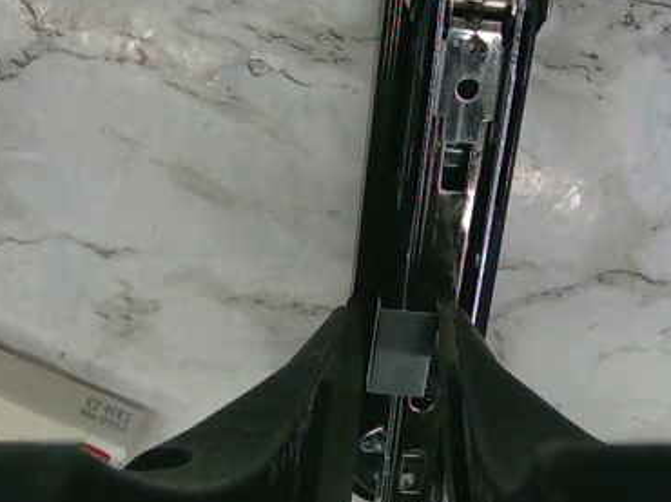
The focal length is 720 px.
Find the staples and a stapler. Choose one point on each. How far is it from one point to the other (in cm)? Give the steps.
Staples: at (401, 347), depth: about 15.5 cm
Stapler: at (470, 64), depth: about 13.1 cm
Offset across the image: about 5.8 cm
Depth offset = 15.5 - 13.1 = 2.4 cm
Distance = sqrt(offset across the image^2 + depth offset^2) = sqrt(5.8^2 + 2.4^2) = 6.3 cm
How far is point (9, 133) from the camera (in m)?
0.156
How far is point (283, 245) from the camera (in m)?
0.174
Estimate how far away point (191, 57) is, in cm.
15.1
